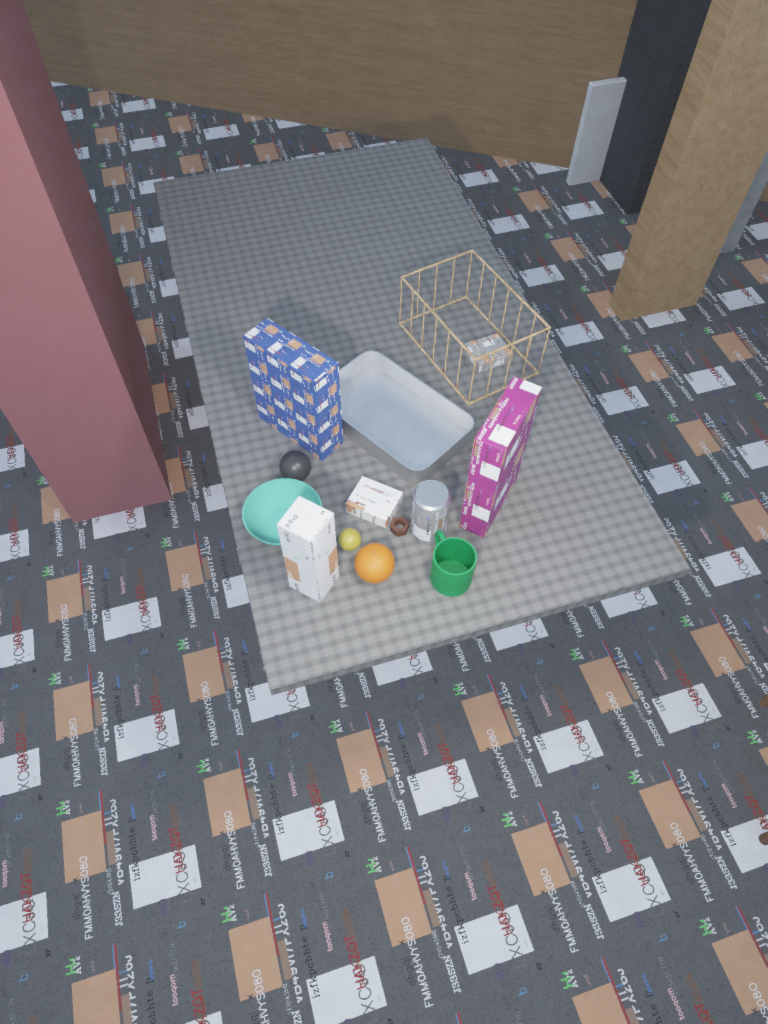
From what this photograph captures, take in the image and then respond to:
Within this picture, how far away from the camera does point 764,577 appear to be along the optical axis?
7.698ft

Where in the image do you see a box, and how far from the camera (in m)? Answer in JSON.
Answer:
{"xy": [374, 502], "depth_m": 1.390}

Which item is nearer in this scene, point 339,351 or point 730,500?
point 339,351

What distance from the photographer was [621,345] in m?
2.919

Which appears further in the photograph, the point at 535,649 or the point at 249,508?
the point at 535,649

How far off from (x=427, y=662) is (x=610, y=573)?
941 millimetres

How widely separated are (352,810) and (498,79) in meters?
3.162

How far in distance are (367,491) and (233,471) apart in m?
0.278

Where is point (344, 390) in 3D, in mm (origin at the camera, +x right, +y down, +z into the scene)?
(-85, -262, 1582)

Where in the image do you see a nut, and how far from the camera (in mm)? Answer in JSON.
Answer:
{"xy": [399, 522], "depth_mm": 1393}

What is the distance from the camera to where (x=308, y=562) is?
3.925ft

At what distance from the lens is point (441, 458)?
4.729 feet

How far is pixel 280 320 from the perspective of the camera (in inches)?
67.12

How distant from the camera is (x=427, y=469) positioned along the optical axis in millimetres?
1422

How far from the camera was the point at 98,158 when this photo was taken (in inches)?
141.63

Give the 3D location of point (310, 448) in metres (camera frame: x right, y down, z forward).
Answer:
(-0.148, -0.128, 1.475)

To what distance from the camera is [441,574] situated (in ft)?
4.142

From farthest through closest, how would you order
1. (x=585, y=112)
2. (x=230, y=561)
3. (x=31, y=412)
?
(x=585, y=112) → (x=230, y=561) → (x=31, y=412)

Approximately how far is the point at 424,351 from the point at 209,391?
482 millimetres
